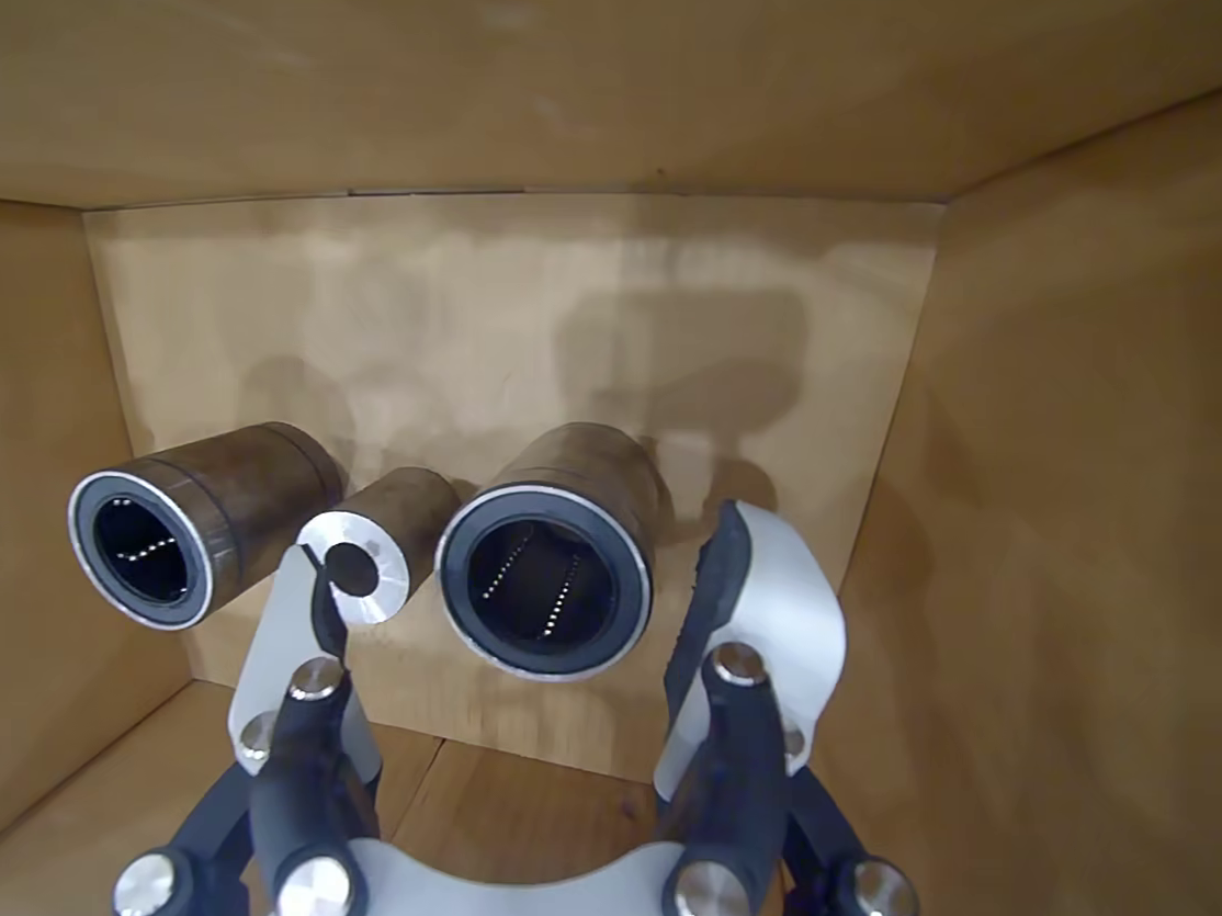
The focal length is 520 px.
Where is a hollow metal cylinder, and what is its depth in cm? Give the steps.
Location: (157, 566)
Edge pixels: (184, 445), (236, 595)
Apparent span = sqrt((236 - 184)^2 + (595 - 445)^2) = 159 px
Real span: about 4.7 cm
Depth = focal length * real span / apparent span = 520 * 4.7 / 159 = 15.4 cm
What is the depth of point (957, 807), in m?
0.093
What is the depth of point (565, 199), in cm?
14.7
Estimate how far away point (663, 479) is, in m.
0.171
